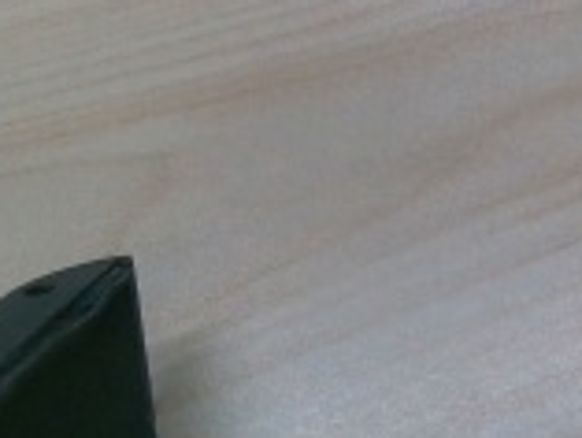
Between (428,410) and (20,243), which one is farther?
(20,243)

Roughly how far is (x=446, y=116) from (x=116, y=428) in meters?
0.064

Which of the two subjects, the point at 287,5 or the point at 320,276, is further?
the point at 287,5

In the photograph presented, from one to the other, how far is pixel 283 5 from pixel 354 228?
4.3cm

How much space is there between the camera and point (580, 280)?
0.101m

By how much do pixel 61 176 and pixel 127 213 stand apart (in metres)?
0.012

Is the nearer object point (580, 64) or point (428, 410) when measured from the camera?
point (428, 410)

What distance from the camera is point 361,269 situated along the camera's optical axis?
10.8cm

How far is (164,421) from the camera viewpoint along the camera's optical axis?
0.103 metres

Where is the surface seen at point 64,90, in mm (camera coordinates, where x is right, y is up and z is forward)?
(-33, 19, 131)

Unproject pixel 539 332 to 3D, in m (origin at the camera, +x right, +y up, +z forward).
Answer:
(0.032, -0.014, 0.099)

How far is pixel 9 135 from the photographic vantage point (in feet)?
0.421

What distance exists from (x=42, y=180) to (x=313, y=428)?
5.5cm

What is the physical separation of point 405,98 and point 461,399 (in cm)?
4.6

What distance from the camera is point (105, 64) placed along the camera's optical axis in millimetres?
132

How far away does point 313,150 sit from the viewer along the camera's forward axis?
118 mm

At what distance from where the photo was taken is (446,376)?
98mm

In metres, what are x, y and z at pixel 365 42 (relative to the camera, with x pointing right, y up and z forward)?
(0.012, 0.027, 0.126)

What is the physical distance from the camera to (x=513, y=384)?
0.316ft

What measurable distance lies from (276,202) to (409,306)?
25 millimetres

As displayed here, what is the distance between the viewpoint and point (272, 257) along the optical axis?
0.111 meters
